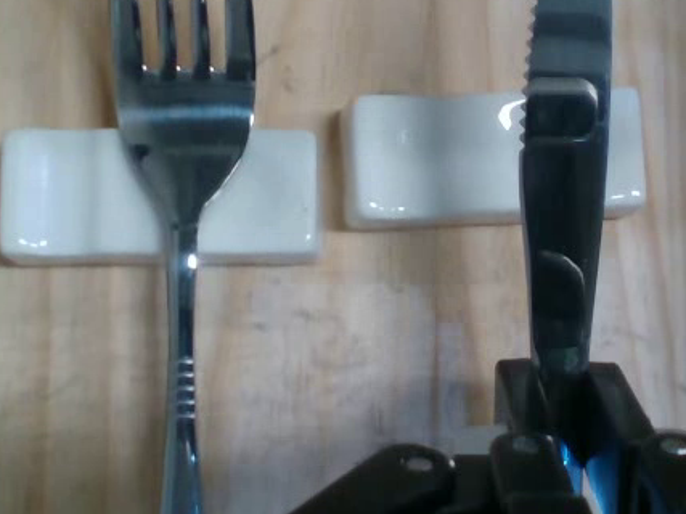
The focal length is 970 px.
distance from camera to pixel (551, 84)? around 6.6 inches
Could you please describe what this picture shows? A black gripper holds a metal knife over a light wooden surface, where a metal fork lies across one of two glossy white rests.
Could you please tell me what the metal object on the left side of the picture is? It is a metal fork.
Say whether the silver fork at (182, 113) is located less than 6.4 inches from the camera that shot this. (yes/no) no
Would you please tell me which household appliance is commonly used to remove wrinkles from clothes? A clothes iron.
